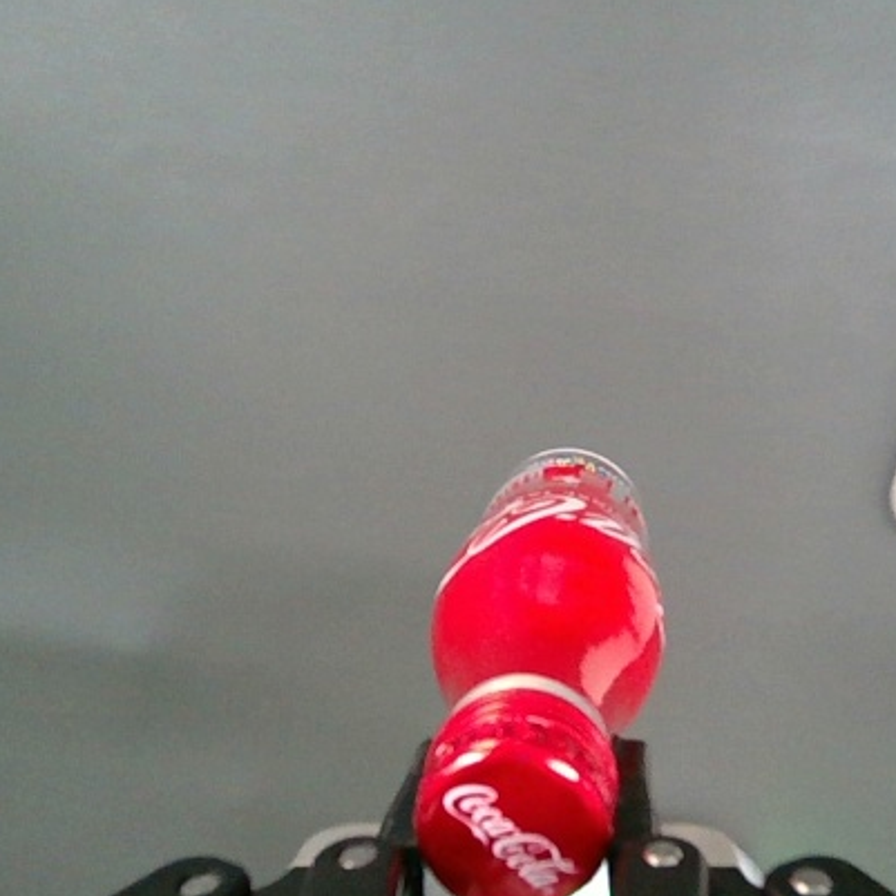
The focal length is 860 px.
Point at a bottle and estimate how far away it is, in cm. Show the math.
Pixel: (548, 620)
Edge pixels: (436, 672), (648, 690)
Size in the image = √((648 - 436)² + (690 - 672)²) = 213 px
True size ≈ 4.1 cm
Depth = focal length · true size / size in the image = 860 · 4.1 / 213 = 16.6 cm
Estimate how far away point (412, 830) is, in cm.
12.0
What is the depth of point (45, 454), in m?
0.618
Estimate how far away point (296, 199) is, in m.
0.585
